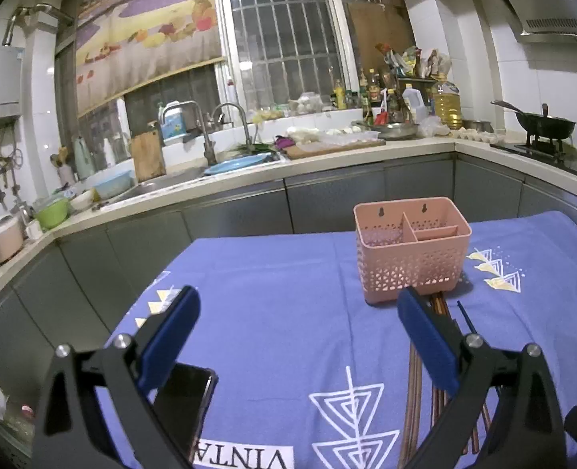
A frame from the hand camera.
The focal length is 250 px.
Quick one: the spot at (115,173) nearer the lens than the phone at (182,406)? Return a boolean.
False
How far off is the spot at (445,203) from the phone at (182,406), in metres?
0.464
If you measured straight from the spot at (282,320) to the spot at (503,209) with a ruler, what would you get, in metres?
0.865
Would the spot at (469,275) be more than 0.18 m from the camera in this shot? Return a boolean.
True
